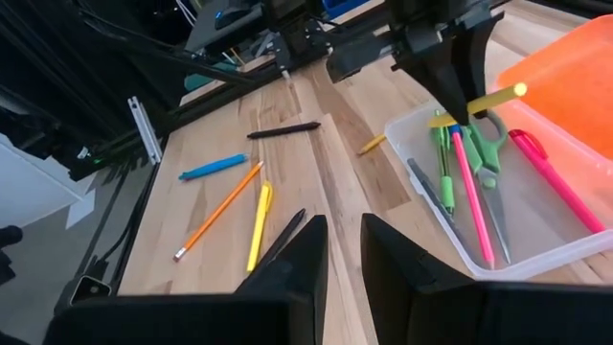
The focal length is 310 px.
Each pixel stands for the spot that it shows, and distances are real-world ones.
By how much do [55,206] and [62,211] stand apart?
0.273 feet

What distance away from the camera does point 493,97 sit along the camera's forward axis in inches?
8.79

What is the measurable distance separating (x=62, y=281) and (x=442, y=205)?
2767mm

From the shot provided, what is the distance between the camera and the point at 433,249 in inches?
11.14

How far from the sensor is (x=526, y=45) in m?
0.424

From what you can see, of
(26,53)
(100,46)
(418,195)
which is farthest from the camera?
(26,53)

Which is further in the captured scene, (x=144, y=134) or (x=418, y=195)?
(x=144, y=134)

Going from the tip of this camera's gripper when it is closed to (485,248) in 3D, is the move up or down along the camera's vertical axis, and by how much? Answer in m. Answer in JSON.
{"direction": "down", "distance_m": 0.044}

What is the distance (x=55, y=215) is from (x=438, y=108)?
12.290 ft

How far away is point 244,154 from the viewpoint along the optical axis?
1.716ft

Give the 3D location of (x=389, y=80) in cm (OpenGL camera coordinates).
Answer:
(12.5, 14.9, -50.0)

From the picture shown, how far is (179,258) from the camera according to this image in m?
0.413

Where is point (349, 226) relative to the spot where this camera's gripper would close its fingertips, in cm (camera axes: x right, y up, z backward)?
(3.0, -4.0, -23.0)

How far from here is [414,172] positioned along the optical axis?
13.32 inches

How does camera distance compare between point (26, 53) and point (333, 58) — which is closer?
point (333, 58)

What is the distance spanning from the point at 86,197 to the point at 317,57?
3.189 m

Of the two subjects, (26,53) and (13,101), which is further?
(13,101)

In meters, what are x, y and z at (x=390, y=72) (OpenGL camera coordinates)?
(0.131, 0.169, -0.516)

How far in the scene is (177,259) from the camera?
16.23 inches

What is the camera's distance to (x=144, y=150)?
28.96 inches

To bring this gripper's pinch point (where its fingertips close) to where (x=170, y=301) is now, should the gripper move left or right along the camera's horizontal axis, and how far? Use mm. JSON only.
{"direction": "left", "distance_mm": 26}

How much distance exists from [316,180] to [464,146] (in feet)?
0.592

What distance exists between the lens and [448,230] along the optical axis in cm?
24.8

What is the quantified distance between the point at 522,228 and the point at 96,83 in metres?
3.189

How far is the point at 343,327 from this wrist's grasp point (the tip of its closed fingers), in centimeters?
19.8

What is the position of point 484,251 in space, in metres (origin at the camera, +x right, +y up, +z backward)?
(0.142, -0.065, -0.254)

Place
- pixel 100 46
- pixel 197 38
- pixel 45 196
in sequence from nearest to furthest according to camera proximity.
1. pixel 100 46
2. pixel 197 38
3. pixel 45 196
